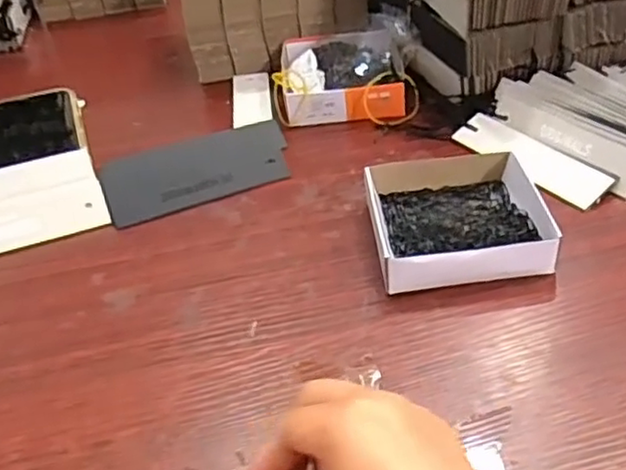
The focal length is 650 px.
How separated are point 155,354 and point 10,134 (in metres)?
0.48

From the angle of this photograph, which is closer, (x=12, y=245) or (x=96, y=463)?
(x=96, y=463)

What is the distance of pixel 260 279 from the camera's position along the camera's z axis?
405 millimetres

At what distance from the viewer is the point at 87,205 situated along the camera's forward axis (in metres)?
0.46

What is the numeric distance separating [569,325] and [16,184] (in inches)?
14.49

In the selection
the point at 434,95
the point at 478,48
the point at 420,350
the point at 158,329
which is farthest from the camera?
the point at 434,95

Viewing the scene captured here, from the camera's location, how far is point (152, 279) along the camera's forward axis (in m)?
0.42

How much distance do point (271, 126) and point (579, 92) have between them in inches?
9.69

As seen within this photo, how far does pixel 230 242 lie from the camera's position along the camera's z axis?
1.429 feet

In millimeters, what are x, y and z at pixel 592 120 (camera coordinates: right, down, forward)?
(205, -84, 462)

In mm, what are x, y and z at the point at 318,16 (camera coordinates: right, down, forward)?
(6, -197, 597)

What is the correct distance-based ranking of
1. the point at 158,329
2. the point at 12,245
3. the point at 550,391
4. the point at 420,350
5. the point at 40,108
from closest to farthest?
the point at 550,391
the point at 420,350
the point at 158,329
the point at 12,245
the point at 40,108

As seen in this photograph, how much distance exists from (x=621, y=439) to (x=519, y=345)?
0.225 feet

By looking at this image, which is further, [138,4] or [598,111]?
[138,4]

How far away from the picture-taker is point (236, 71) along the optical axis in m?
0.62

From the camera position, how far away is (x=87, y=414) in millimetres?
338

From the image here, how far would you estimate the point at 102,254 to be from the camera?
0.44 meters

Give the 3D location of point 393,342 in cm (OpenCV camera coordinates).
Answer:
(4.4, 5.8, 35.1)

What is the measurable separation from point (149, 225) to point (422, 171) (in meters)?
0.19

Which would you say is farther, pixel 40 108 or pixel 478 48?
pixel 40 108

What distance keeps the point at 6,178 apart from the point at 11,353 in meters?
0.14

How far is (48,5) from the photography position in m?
0.76

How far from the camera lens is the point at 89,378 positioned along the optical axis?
0.36m
